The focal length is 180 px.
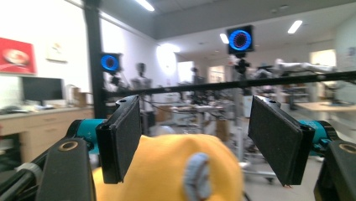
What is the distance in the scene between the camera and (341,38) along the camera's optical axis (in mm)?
4959

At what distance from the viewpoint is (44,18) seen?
321.8 centimetres

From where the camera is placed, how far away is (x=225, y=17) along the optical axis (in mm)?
5648

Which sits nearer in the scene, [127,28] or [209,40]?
[127,28]

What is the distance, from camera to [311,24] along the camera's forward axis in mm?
5247

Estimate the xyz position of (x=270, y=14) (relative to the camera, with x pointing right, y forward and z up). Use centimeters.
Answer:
(263.2, 514.2, 244.3)

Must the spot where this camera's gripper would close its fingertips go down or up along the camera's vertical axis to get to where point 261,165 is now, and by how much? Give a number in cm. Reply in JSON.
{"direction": "down", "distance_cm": 78.2}

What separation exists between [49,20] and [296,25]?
20.464 ft

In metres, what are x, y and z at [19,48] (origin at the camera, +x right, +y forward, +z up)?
(-2.471, 2.820, 0.816)

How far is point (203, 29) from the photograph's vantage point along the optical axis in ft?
19.568

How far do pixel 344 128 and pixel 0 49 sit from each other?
498.1 cm

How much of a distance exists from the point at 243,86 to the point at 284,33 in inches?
229.27

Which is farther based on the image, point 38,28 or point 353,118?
point 38,28

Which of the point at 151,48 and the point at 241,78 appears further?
the point at 151,48

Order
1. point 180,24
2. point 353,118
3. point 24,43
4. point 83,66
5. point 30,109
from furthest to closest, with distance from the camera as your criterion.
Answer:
point 180,24
point 83,66
point 24,43
point 30,109
point 353,118

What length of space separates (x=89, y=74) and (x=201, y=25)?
5344 mm

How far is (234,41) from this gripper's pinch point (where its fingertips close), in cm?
88.1

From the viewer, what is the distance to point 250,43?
877 mm

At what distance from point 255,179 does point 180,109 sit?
1.209 m

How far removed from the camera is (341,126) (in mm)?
2594

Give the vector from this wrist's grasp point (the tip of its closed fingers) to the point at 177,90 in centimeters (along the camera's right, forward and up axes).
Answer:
(-1.3, 100.0, 6.5)

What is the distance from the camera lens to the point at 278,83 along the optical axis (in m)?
0.922

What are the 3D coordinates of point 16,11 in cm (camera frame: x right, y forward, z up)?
(-252.4, 283.0, 139.3)

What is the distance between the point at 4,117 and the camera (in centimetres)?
215.8

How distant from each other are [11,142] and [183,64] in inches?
223.60

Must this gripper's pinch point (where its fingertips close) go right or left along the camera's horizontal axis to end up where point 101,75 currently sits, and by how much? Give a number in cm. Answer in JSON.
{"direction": "left", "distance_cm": 57.5}

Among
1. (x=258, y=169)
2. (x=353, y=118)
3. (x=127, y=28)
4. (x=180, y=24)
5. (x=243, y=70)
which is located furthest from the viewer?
(x=180, y=24)
